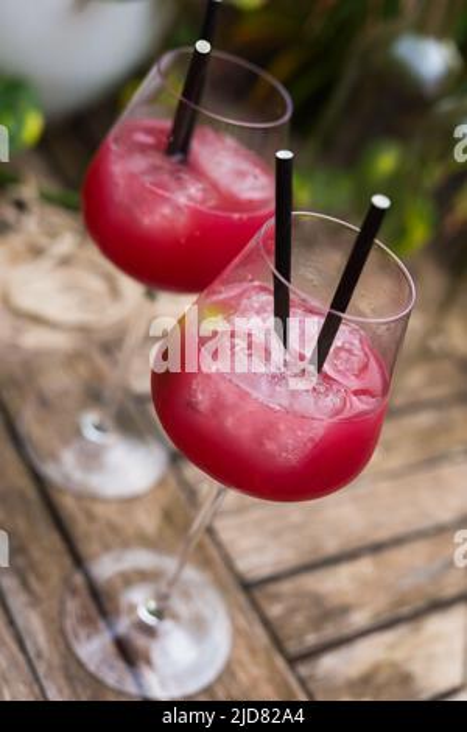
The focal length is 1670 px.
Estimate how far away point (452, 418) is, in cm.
102.1
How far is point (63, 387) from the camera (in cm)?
91.4
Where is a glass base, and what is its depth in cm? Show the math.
Location: (140, 631)
Edge pixels: (69, 587), (224, 665)
Span in pixels = √((224 - 69)² + (665 - 587)²) = 174 px
True span ≈ 8.2 cm
Depth = focal length × true span / span in pixels = 1670 × 8.2 / 174 = 78.7 cm
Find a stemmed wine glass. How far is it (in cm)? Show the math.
Location: (246, 441)
Edge pixels: (115, 684), (354, 231)
Span in pixels = √((354 - 115)² + (684 - 231)²) = 512 px
True span ≈ 20.0 cm
Depth = focal length × true span / span in pixels = 1670 × 20.0 / 512 = 65.2 cm
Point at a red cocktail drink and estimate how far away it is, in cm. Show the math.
Location: (274, 408)
Edge pixels: (153, 383), (380, 427)
Span in pixels = √((380 - 153)² + (427 - 383)²) = 231 px
True span ≈ 9.0 cm
Depth = focal length × true span / span in pixels = 1670 × 9.0 / 231 = 65.1 cm
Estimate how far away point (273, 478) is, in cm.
65.6
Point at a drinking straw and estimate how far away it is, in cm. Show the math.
Location: (284, 239)
Edge pixels: (284, 150), (284, 346)
Span in pixels = 346 - 150 = 196 px
True span ≈ 7.3 cm
Depth = focal length × true span / span in pixels = 1670 × 7.3 / 196 = 62.2 cm
